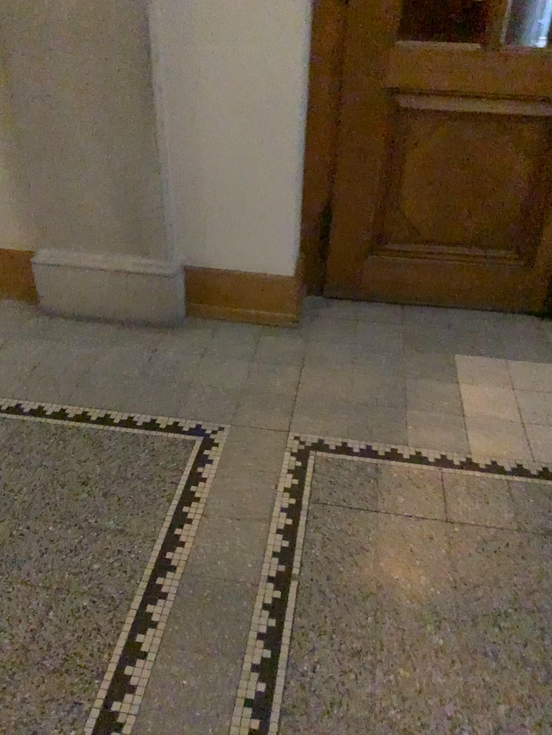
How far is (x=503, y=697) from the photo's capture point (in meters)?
1.35

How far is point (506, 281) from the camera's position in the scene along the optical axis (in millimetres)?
2695

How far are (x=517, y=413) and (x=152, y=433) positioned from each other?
129 cm

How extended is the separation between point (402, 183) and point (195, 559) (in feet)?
5.65

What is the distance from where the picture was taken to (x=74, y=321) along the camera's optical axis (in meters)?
2.64

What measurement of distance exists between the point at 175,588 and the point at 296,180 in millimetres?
1581

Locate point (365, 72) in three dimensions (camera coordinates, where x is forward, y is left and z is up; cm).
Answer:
(230, -34, 109)

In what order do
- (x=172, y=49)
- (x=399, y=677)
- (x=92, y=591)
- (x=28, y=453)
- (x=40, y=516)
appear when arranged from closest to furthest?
(x=399, y=677), (x=92, y=591), (x=40, y=516), (x=28, y=453), (x=172, y=49)

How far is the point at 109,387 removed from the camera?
7.41ft

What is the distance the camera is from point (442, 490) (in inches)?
73.3

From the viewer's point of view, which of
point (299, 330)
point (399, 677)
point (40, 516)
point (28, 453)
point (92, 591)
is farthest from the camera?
point (299, 330)

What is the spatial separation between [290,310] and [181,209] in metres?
0.62

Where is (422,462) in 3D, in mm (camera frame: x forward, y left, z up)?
(1968, -478, -333)

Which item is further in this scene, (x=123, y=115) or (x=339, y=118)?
(x=339, y=118)

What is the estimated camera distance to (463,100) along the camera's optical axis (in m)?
2.32

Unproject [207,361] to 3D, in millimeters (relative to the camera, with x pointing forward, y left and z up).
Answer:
(2420, 270, -9)

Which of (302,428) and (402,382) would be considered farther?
(402,382)

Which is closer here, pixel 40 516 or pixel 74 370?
pixel 40 516

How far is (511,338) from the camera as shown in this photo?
2.61 metres

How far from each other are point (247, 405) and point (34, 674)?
108cm

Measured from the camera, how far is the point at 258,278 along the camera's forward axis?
2.58m

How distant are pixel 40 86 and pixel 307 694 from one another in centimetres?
210

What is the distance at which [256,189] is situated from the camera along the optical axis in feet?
7.80
